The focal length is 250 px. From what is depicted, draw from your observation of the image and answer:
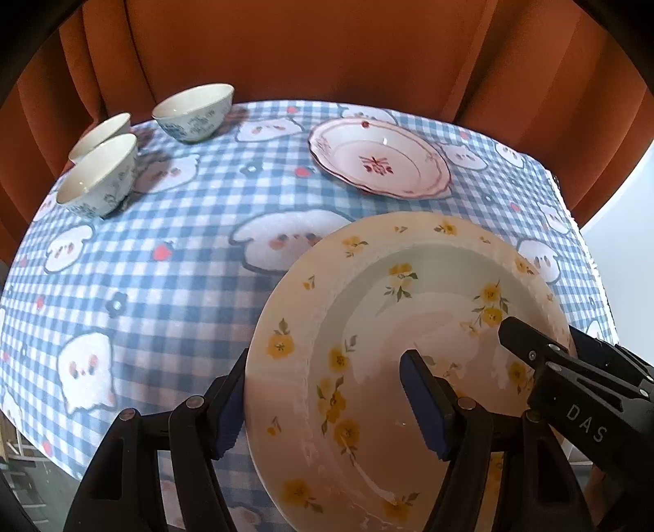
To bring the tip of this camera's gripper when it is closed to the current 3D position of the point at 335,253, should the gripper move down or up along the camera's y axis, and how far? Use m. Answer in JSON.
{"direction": "up", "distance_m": 0.051}

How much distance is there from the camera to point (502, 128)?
38.9 cm

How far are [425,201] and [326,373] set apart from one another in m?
0.257

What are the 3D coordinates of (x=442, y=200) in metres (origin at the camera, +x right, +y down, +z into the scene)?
(0.147, -0.111, 0.290)

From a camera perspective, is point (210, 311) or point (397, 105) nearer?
point (210, 311)

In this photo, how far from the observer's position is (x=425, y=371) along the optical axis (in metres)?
0.094

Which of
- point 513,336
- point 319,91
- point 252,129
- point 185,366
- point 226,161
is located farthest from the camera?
point 319,91

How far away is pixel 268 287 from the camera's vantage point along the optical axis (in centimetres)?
20.7

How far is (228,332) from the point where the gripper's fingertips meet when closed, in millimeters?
97

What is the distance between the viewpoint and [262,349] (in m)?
0.098

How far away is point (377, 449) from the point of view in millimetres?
100

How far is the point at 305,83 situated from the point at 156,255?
0.385m

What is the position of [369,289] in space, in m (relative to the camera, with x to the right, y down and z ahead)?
(0.021, 0.002, 0.128)

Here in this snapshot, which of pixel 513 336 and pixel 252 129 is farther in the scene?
pixel 252 129

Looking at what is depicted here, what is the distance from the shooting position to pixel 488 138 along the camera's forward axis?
399mm

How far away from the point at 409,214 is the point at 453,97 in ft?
1.406

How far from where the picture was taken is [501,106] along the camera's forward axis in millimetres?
337

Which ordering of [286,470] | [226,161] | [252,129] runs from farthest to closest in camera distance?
1. [252,129]
2. [226,161]
3. [286,470]

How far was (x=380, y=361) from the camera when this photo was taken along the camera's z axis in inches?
4.84

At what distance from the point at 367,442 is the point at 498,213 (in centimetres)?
36.0

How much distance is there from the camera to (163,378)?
159 mm

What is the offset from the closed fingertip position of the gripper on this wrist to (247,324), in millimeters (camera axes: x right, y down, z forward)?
(-65, -5, 60)

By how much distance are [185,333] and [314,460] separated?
0.152 metres

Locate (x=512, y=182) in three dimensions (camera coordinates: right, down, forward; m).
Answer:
(0.357, -0.202, 0.363)

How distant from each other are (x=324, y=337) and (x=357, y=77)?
46.1 cm

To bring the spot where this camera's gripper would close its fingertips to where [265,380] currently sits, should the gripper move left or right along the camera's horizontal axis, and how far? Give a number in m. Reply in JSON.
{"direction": "left", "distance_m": 0.025}
